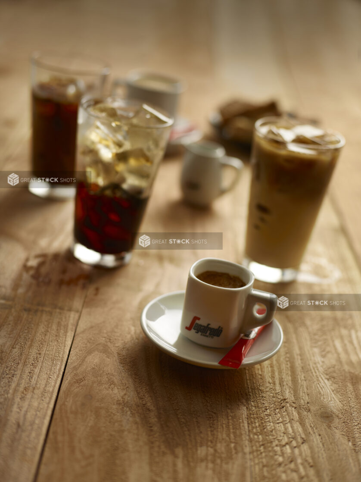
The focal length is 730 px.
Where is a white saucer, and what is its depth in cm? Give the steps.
Pixel: (191, 351)
Endpoints: (140, 320), (274, 354)
Size in pixels = sqrt((274 - 140)^2 + (354 - 320)^2) = 138 px
Physical size: about 11.2 cm
Distance from the camera = focal length * physical size / size in pixels = 730 * 11.2 / 138 = 59.2 cm
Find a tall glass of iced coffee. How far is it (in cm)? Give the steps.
Pixel: (287, 193)
Endpoints: (268, 280), (301, 123)
Size in pixels = sqrt((301 - 268)^2 + (280 - 123)^2) = 160 px
Physical size: about 15.5 cm
Distance from the camera = focal length * physical size / size in pixels = 730 * 15.5 / 160 = 70.7 cm
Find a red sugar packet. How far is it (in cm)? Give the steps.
Pixel: (241, 348)
Endpoints: (225, 366), (263, 325)
Size in pixels = sqrt((263 - 225)^2 + (366 - 325)^2) = 56 px
Physical size: about 4.5 cm
Distance from the camera = focal length * physical size / size in pixels = 730 * 4.5 / 56 = 58.7 cm
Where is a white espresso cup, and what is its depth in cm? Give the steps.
Pixel: (222, 306)
Endpoints: (182, 314), (275, 294)
Size in pixels = sqrt((275 - 182)^2 + (314 - 294)^2) = 95 px
Physical size: about 7.6 cm
Distance from the camera = focal length * physical size / size in pixels = 730 * 7.6 / 95 = 58.4 cm
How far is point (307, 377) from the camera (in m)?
0.599
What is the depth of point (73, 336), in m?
0.603
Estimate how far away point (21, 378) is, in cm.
55.0
